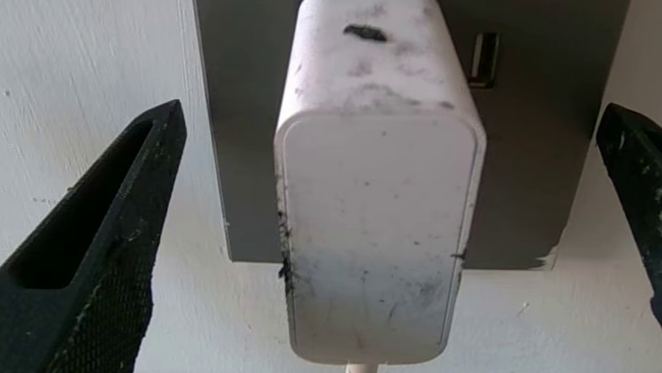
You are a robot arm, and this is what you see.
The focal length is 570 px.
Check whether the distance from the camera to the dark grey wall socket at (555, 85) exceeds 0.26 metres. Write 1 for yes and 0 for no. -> 0
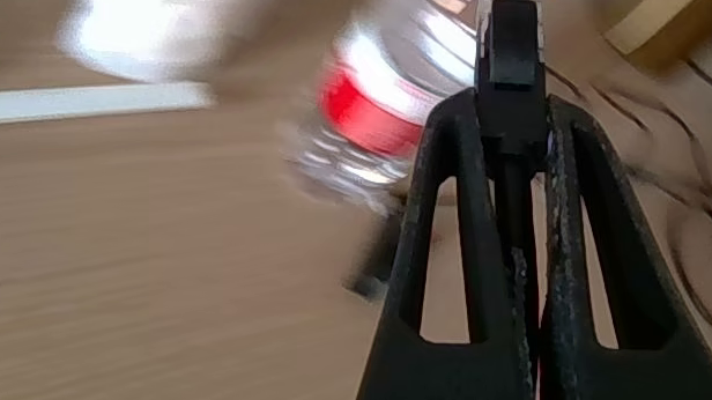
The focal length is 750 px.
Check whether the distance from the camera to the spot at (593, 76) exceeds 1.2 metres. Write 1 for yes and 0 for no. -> 0
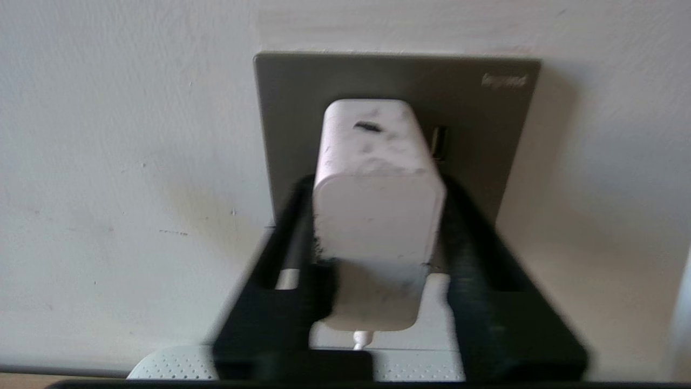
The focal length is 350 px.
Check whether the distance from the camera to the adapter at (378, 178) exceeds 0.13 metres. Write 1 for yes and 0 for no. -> 0
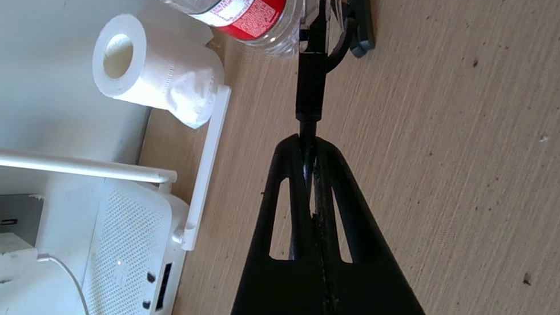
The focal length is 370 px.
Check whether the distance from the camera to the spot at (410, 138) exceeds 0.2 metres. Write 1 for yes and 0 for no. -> 1
